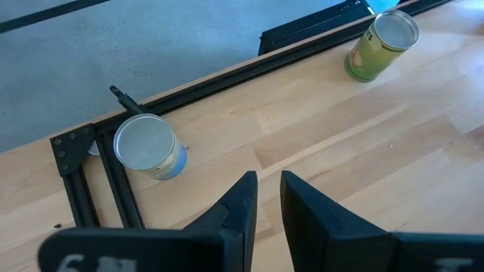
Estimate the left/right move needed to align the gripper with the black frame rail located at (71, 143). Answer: Looks like 0.257 metres left.
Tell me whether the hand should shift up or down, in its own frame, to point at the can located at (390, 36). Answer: The gripper should go up.
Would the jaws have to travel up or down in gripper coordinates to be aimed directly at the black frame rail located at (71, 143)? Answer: Move the gripper down.
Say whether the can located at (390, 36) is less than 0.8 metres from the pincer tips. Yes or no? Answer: yes
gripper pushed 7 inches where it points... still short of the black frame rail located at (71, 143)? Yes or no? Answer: yes
